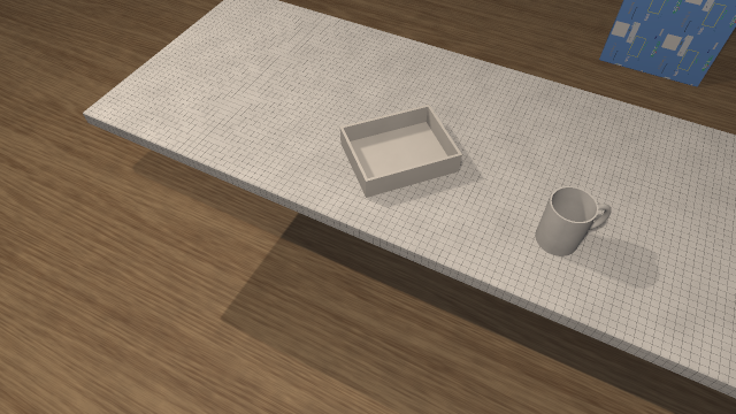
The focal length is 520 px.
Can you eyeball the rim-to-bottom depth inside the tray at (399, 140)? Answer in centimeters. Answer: Roughly 4 cm
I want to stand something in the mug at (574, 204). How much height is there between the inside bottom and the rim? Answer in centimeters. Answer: Roughly 9 cm
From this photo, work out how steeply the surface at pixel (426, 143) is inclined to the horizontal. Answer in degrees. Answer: Roughly 0°
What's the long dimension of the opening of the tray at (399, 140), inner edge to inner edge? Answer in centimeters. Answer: Roughly 17 cm
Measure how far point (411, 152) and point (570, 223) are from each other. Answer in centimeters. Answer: Roughly 32 cm
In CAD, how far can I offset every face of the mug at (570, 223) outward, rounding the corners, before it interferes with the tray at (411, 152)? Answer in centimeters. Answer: Roughly 17 cm
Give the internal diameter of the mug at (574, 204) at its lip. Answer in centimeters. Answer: Roughly 7 cm
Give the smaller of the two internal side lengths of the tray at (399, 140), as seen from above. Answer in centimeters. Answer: Roughly 13 cm
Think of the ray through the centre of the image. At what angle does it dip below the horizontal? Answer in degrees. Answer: Roughly 52°
